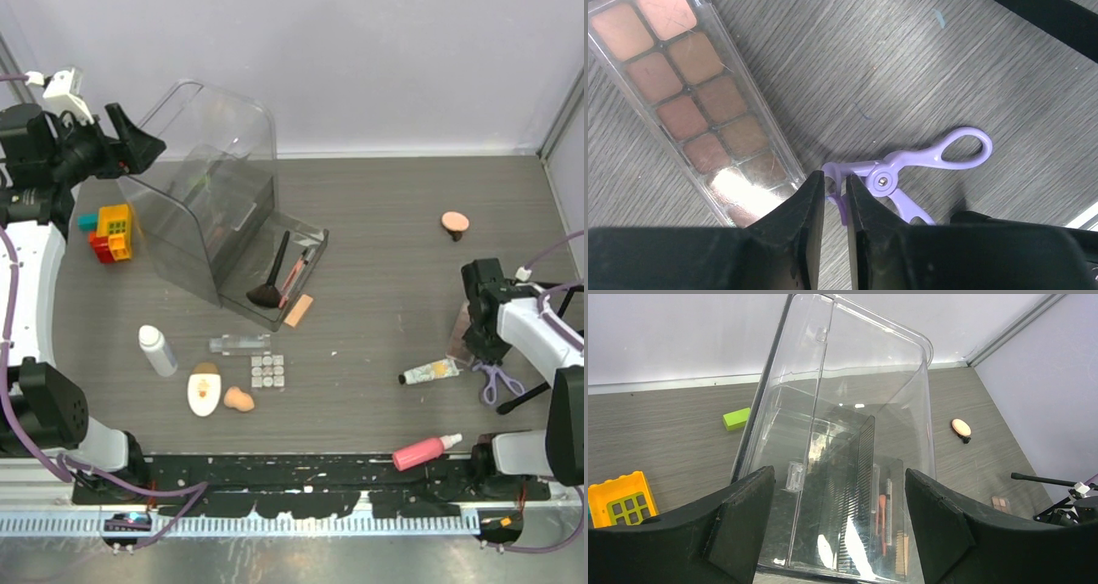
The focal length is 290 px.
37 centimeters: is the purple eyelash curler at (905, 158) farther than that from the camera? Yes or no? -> No.
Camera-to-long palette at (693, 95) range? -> Somewhere near 13.5 centimeters.
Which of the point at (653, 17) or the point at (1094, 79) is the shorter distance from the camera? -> the point at (653, 17)
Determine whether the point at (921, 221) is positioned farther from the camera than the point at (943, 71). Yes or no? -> Yes.
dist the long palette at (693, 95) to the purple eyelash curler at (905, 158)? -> Roughly 11.3 centimeters in a straight line.
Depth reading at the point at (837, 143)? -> About 16.0 centimeters from the camera.
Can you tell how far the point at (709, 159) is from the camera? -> I'd say 14.9 centimeters.
